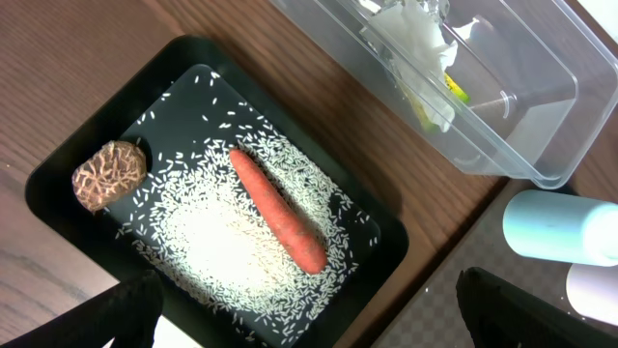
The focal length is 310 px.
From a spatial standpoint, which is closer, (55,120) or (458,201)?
(55,120)

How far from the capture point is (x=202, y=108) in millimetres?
290

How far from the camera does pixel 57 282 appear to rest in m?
0.27

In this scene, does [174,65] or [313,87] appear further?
[313,87]

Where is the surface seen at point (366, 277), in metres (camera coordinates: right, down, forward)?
(0.054, 0.100, 0.304)

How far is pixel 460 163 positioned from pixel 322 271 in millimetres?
181

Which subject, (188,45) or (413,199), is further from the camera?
(413,199)

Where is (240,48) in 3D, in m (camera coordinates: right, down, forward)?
(-0.067, -0.121, 0.300)

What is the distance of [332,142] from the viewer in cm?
31.6

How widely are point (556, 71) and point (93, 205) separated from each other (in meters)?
0.44

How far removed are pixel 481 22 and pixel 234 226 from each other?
0.32 meters

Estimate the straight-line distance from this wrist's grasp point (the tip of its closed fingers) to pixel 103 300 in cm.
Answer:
5.3

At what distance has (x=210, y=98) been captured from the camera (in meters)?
0.29

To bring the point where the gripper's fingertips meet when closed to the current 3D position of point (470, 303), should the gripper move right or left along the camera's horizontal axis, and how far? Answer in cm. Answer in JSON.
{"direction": "right", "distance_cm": 4.7}

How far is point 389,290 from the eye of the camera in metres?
0.33

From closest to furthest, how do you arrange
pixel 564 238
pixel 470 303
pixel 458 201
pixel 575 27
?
pixel 470 303, pixel 575 27, pixel 564 238, pixel 458 201

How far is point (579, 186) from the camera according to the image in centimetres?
37.4

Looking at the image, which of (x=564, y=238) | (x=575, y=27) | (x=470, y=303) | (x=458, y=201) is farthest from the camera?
(x=458, y=201)

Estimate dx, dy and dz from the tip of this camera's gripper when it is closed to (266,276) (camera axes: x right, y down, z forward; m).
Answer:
(-0.041, 0.064, 0.204)

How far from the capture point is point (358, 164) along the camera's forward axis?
32.2 centimetres

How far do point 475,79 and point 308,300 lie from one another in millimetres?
297

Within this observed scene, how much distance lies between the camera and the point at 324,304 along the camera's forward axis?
12.27 inches

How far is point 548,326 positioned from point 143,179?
285 mm

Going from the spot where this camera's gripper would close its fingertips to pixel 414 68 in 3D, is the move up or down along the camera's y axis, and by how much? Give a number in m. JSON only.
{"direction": "up", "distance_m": 0.113}

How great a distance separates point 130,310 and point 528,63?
383mm

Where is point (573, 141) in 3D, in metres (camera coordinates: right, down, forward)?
(0.226, -0.029, 0.267)

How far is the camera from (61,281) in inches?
10.51
